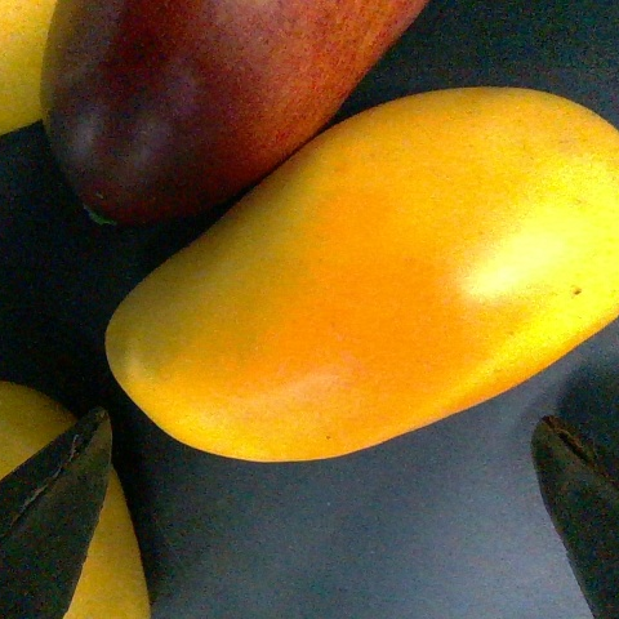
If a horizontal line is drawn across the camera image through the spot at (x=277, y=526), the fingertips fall above it.
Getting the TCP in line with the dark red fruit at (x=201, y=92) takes 2 cm left and 6 cm up.
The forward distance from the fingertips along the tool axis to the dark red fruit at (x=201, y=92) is 2 cm.
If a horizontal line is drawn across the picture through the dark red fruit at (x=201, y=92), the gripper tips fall below it.
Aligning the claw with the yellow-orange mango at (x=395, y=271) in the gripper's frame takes 1 cm right and 3 cm up.
